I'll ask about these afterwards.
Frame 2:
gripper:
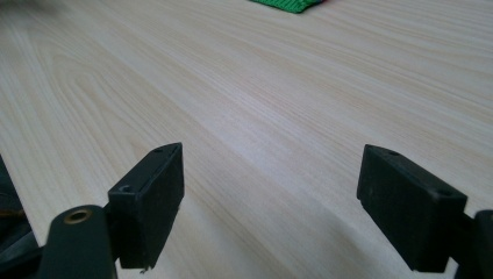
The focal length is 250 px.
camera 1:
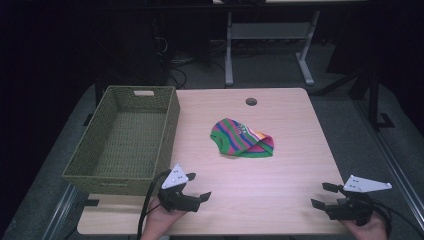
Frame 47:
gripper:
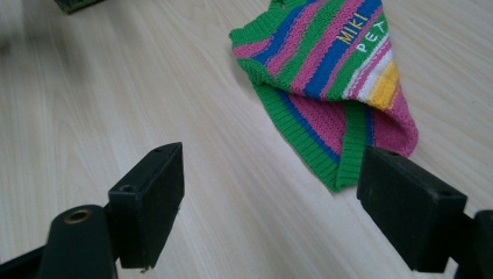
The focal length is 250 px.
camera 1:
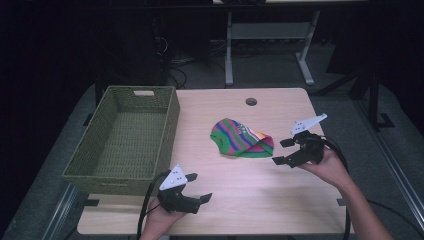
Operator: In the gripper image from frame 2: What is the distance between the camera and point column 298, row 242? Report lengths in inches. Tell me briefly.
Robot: It's roughly 4.6 inches from the lens.
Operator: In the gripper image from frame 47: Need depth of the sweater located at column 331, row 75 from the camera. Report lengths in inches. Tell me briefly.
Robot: That's 8.7 inches.
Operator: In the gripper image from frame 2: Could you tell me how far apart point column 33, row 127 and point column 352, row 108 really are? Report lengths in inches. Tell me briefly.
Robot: I get 8.9 inches.
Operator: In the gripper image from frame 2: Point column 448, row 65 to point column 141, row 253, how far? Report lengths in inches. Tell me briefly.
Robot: roughly 7.9 inches
